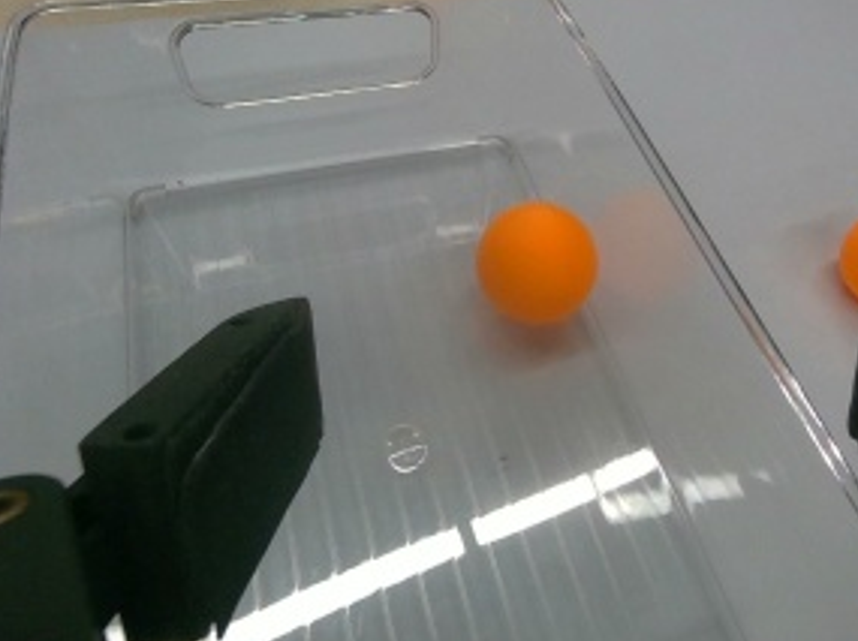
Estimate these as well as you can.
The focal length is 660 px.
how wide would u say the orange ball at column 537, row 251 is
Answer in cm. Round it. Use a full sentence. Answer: The span of the orange ball at column 537, row 251 from edge to edge is 4 centimetres.
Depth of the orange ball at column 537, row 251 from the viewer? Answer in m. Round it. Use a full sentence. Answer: Looking through the camera, the orange ball at column 537, row 251 is about 0.20 metres away.
